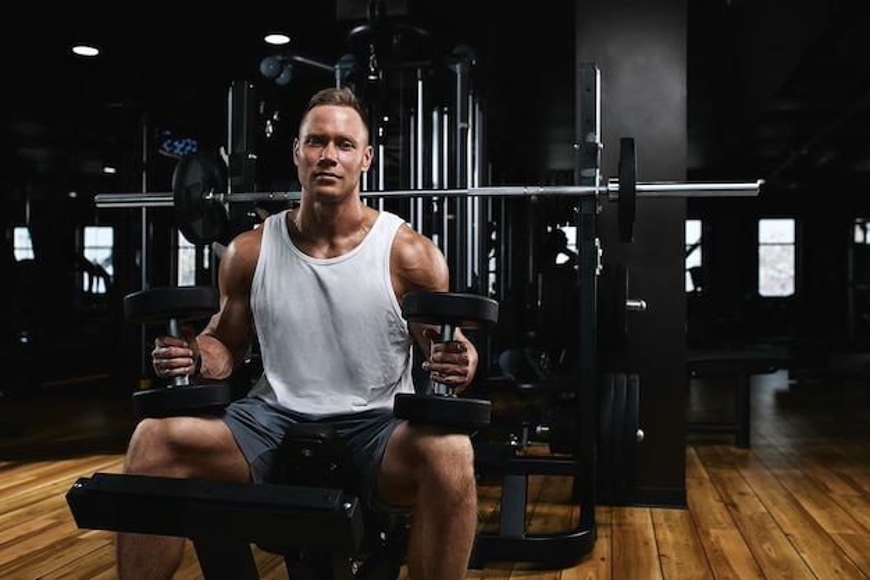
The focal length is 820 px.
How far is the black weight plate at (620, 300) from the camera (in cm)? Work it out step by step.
Edges: (621, 263), (619, 347)
Real span ≈ 27.3 cm
Apparent span = √((621 - 619)² + (347 - 263)²) = 84 px
Distance = focal length × real span / apparent span = 820 × 27.3 / 84 = 266.5 cm
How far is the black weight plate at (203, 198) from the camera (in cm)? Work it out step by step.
Edges: (199, 151), (198, 245)
Real span ≈ 27.4 cm
Apparent span = √((199 - 198)² + (245 - 151)²) = 94 px
Distance = focal length × real span / apparent span = 820 × 27.4 / 94 = 239.0 cm
